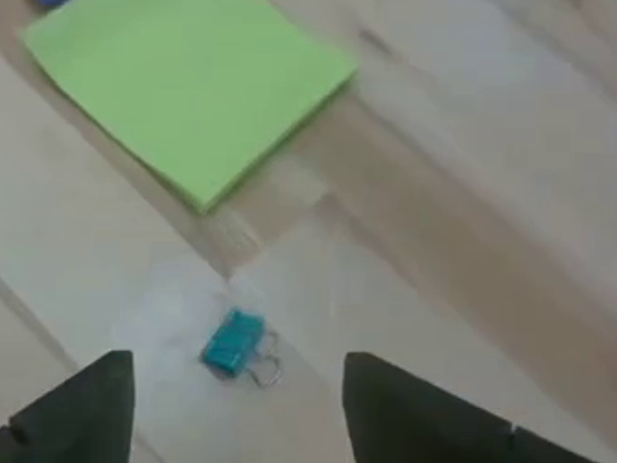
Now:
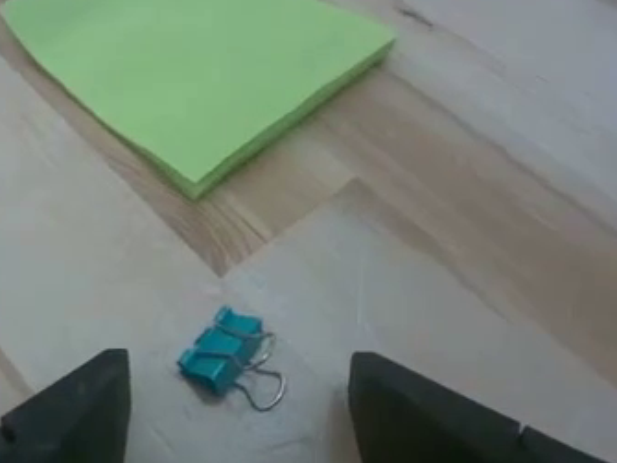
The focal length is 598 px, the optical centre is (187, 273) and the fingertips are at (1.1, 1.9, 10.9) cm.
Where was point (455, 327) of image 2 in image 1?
[406, 320]
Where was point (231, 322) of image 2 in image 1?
[240, 322]
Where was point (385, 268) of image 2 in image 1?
[352, 271]
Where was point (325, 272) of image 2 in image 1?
[306, 275]
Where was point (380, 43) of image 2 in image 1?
[346, 73]
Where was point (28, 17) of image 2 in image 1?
[48, 44]
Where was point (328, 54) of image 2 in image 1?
[304, 84]
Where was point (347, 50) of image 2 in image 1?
[319, 80]
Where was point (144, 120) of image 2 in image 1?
[159, 145]
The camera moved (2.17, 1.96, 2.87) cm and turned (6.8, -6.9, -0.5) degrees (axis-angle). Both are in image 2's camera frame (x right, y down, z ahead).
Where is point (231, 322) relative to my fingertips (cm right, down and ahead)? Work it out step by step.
Match in image 1: (240, 322)
Lens distortion: small
Without the rotation = (240, 322) rotated by (-6.8, 6.9, 0.5) degrees = (315, 397)
Shift in x = 315 - 231 = 84 px
Pixels from centre = 315 - 187 = 128 px
Depth = (focal length × move right - pixels from centre × move ahead) / shift = (598 × 2.17 - 128 × 2.87) / 84 = (1297.66 - 367.36) / 84 = 930.3 / 84 = 11.1 cm
Right of the camera = (x - centre x) × depth / focal length = (231 - 187) × 11.1 / 598 = 0.8 cm
Down from the camera = (y - centre y) × depth / focal length = (322 - 273) × 11.1 / 598 = 0.9 cm
Offset = (right, down, depth) - fingertips = (0.8, 0.9, 11.1) - (1.1, 1.9, 10.9) = (-0.3, -1.0, 0.2) cm
Between the fingers? yes
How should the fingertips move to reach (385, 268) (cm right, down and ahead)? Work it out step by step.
Match in image 1: (352, 271)
Lens distortion: small
Without the rotation = (352, 271) rotated by (-6.8, 6.9, 0.5) degrees = (434, 346)
Shift in y = 346 - 268 = 78 px
Pixels from centre = 346 - 273 = 73 px
Depth = (focal length × move down - pixels from centre × move ahead) / shift = (598 × 1.96 - 73 × 2.87) / 78 = (1172.08 - 209.51) / 78 = 962.57 / 78 = 12.3 cm
Right of the camera = (x - centre x) × depth / focal length = (385 - 187) × 12.3 / 598 = 4.1 cm
Down from the camera = (y - centre y) × depth / focal length = (268 - 273) × 12.3 / 598 = -0.1 cm
Offset = (right, down, depth) - fingertips = (4.1, -0.1, 12.3) - (1.1, 1.9, 10.9) = (3.0, -2.0, 1.4) cm
Between the fingers? no
